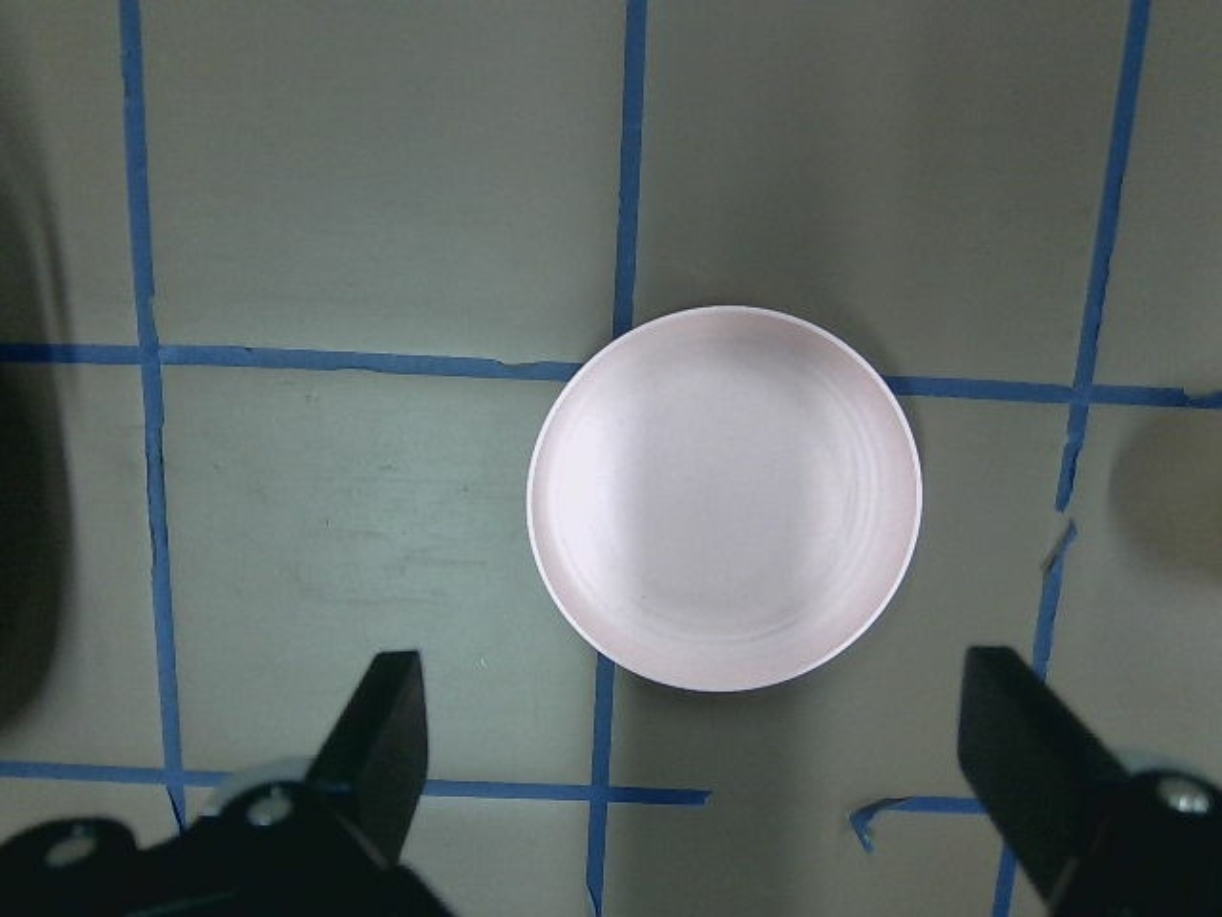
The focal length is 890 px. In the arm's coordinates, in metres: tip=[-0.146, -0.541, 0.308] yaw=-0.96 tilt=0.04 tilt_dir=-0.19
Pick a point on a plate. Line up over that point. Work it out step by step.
Plate: at (722, 488)
Spot straight below the gripper: (644, 427)
Error right in the image ≈ 0.041 m
Error up in the image ≈ -0.032 m
Image right, in the arm's axes = (cos(yaw), sin(yaw)) = (cos(-0.96), sin(-0.96)) = (0.574, -0.819)
Image up, in the arm's axes = (-sin(yaw), cos(yaw)) = (0.819, 0.574)
Move = error right × image right + error up × image up = 0.041 × (0.574, -0.819) + (-0.032) × (0.819, 0.574) = (-0.003, -0.052) m
New position = tip + move = (-0.146, -0.541) + (-0.003, -0.052) = (-0.149, -0.593) m
Length of the move = √((-0.003)² + (-0.052)²) = 0.052 m
Already lined up (within 0.02 m)? 0.052 ≥ 0.02, so no
